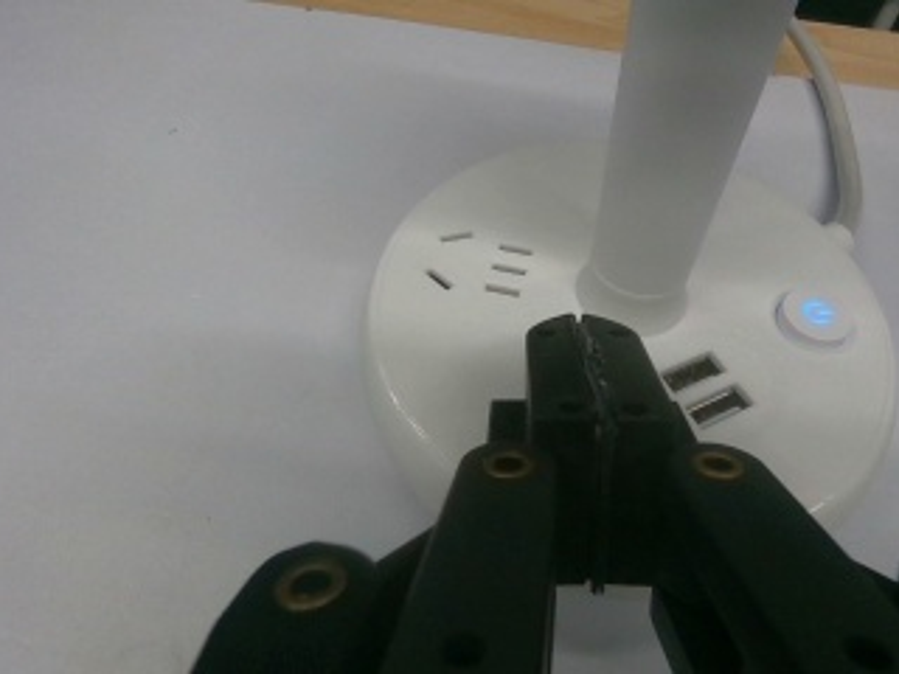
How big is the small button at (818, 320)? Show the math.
True size ~ 1.7 cm
Endpoints: (779, 320), (852, 320)
Apparent size = 852 - 779 = 73 px
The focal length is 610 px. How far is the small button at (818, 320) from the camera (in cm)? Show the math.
Distance from the camera = focal length * true size / apparent size = 610 * 1.7 / 73 = 14.2 cm
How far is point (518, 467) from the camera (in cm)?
7.2
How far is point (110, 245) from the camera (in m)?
0.178
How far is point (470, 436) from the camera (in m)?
0.114
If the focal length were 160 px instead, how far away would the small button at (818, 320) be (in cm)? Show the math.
Distance from the camera = focal length * true size / apparent size = 160 * 1.7 / 73 = 3.7 cm
